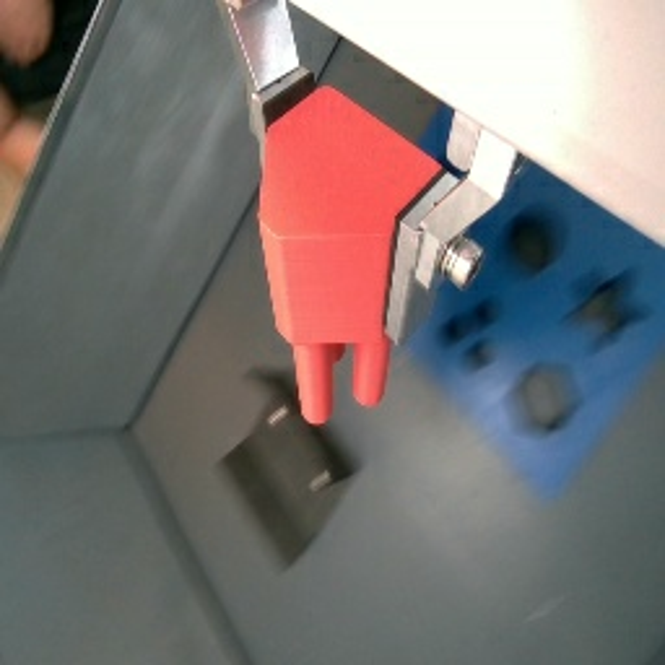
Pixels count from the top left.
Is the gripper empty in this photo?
No, the gripper is holding an object.
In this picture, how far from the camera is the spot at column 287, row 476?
Along the camera's viewing axis, the spot at column 287, row 476 is 46.0 cm out.
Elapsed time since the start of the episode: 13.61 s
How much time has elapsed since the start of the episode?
13.61 s
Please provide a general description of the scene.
A gripper with metal fingers holds a red, angular object with peg-like prongs above a grey surface enclosed by grey walls. Below it are a dark block-like item and a blue panel with several dark shapes on it, both somewhat blurred.
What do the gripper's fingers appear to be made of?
The gripper's fingers appear to be made of metal.
